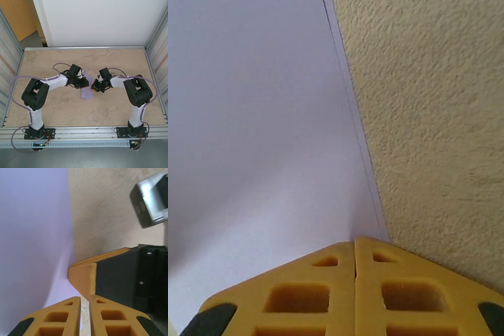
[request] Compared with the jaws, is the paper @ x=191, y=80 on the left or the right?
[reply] Going by the photo, left.
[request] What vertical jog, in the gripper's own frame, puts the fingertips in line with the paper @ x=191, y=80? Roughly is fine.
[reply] Jog 0.03 m up.
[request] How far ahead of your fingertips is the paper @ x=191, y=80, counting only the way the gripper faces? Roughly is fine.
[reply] Estimated 0.03 m.
